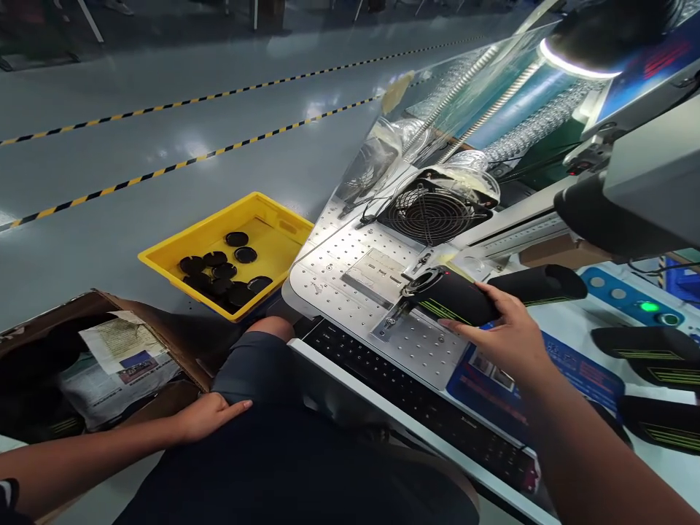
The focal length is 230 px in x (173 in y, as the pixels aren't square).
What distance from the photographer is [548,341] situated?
575 mm

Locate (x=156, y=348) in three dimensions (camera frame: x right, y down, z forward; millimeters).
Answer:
(-399, 238, 401)

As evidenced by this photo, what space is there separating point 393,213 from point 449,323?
0.967 ft

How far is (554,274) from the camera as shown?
525mm

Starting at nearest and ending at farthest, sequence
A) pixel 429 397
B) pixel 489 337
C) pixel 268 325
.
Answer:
pixel 489 337 → pixel 429 397 → pixel 268 325

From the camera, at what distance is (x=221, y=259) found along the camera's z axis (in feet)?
2.541

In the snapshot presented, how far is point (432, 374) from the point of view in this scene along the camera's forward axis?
16.01 inches

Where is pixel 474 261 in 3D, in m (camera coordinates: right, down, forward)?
(0.265, -0.003, 0.589)

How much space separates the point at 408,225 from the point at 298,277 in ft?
0.920

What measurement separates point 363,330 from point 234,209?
643mm

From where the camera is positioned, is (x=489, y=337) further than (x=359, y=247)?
No

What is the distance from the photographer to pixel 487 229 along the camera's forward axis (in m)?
0.608

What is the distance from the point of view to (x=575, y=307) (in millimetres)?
660

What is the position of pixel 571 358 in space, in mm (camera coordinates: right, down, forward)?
(431, 256, 572)

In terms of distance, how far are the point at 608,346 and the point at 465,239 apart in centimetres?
42.0

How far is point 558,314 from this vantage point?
0.628 meters

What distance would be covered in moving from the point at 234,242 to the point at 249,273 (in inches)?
7.28

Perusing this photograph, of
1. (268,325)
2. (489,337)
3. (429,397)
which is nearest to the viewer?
(489,337)

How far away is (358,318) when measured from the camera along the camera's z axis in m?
0.404

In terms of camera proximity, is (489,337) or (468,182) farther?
(468,182)

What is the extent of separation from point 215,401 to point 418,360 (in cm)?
36.8

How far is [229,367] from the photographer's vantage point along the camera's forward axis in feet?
1.521
